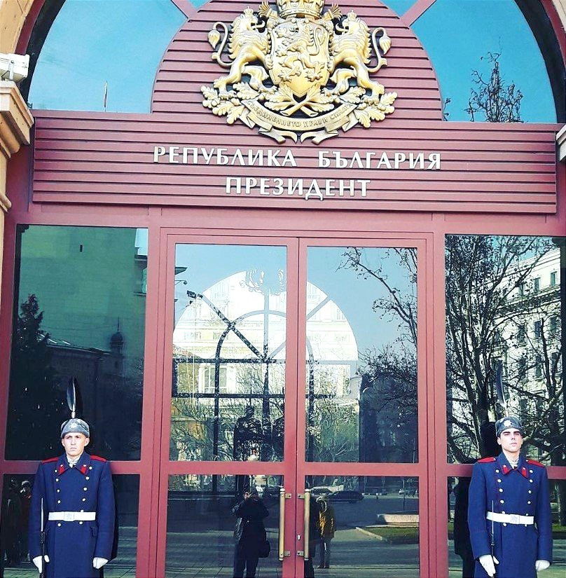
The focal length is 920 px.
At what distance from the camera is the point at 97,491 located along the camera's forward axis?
239 inches

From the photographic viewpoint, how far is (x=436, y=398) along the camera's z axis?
6438mm

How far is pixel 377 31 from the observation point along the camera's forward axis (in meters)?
6.82

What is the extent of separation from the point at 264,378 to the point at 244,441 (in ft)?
1.50

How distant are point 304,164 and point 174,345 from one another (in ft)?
5.23

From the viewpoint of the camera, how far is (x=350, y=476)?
6.35 m

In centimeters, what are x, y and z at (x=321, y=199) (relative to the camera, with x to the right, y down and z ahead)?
(27, -64, 661)

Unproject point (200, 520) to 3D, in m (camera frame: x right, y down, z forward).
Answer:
(-0.56, 1.58, 6.29)

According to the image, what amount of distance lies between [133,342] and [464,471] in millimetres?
2463

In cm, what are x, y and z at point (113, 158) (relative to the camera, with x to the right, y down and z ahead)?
(-121, -93, 662)

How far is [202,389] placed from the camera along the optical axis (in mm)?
6449

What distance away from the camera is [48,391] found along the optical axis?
6.39 meters

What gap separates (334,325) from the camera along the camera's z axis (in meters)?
6.54

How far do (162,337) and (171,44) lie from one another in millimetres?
2160

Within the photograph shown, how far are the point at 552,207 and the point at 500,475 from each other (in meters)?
1.98

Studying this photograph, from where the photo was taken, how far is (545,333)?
6.60 metres

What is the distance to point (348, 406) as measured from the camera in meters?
6.44

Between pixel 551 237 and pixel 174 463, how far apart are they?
3134 millimetres
